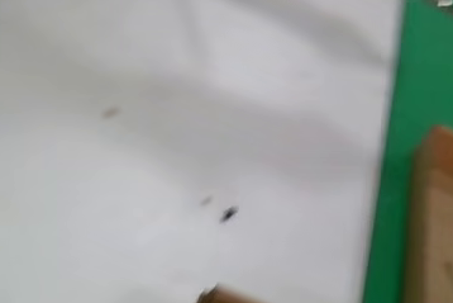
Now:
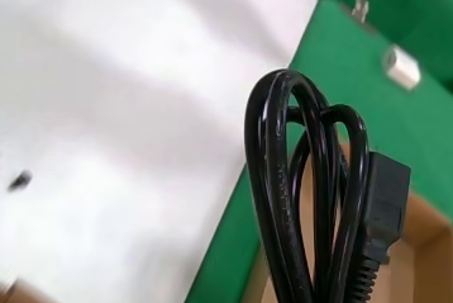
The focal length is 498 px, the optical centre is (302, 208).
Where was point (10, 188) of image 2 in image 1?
[223, 220]
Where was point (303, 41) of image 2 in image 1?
[399, 42]
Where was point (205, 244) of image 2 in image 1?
[365, 239]
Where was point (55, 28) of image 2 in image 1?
[214, 87]
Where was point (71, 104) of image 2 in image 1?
[243, 146]
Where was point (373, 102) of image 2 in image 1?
out of view
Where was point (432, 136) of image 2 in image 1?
out of view
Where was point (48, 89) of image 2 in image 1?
[224, 138]
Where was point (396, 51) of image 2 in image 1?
out of view
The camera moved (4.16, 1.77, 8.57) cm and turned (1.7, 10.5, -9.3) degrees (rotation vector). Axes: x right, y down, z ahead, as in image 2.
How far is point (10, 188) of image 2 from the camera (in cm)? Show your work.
In image 1: (223, 220)
Lens distortion: small
With the camera's turn undone = (223, 220) rotated by (-1.7, -10.5, 9.3) degrees = (124, 214)
Disparity in x = 124 - 10 = 114 px
Pixels from centre = 124 - 302 = -178 px
Depth = (focal length * move right - pixels from centre * move ahead) / disparity = (498 * 4.16 - (-178) * 8.57) / 114 = (2071.68 - (-1525.46)) / 114 = 3597.14 / 114 = 31.6 cm
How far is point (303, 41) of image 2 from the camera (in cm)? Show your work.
In image 1: (399, 42)
Lens distortion: small
With the camera's turn undone = (399, 42) rotated by (-1.7, -10.5, 9.3) degrees = (330, 72)
Disparity in y = 72 - 41 = 31 px
Pixels from centre = 72 - 208 = -136 px
Depth = (focal length * move down - pixels from centre * move ahead) / disparity = (498 * 1.77 - (-136) * 8.57) / 31 = (881.46 - (-1165.52)) / 31 = 2046.98 / 31 = 66.0 cm
